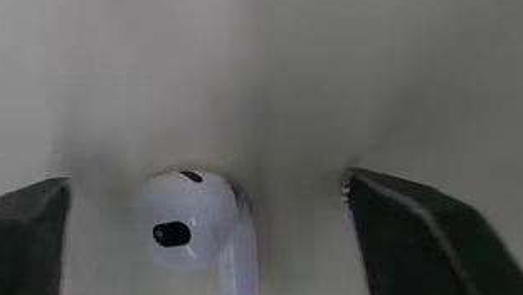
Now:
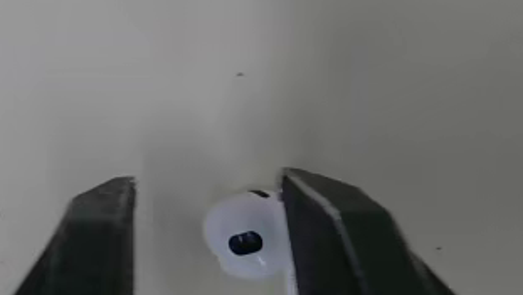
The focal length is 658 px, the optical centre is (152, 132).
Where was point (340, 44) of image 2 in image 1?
[271, 96]
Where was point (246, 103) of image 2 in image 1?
[160, 153]
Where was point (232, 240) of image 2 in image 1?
moved
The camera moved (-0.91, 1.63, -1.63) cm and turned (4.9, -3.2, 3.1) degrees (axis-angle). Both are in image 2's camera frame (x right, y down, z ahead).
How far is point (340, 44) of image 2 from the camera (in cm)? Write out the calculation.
In image 1: (271, 96)
Lens distortion: small
Without the rotation = (271, 96) rotated by (-4.9, 3.2, -3.1) degrees = (309, 145)
Parallax in y = 145 − 44 = 101 px
Pixels from centre = 145 − 132 = 13 px
Depth = (focal length × move down − pixels from centre × move ahead) / parallax = (658 × 1.63 − 13 × (-1.63)) / 101 = (1072.54 − (-21.19)) / 101 = 1093.73 / 101 = 10.8 cm
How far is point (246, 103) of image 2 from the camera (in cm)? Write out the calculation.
In image 1: (160, 153)
Lens distortion: small
Without the rotation = (160, 153) rotated by (-4.9, 3.2, -3.1) degrees = (200, 208)
Parallax in y = 208 − 103 = 105 px
Pixels from centre = 208 − 132 = 76 px
Depth = (focal length × move down − pixels from centre × move ahead) / parallax = (658 × 1.63 − 76 × (-1.63)) / 105 = (1072.54 − (-123.88)) / 105 = 1196.42 / 105 = 11.4 cm
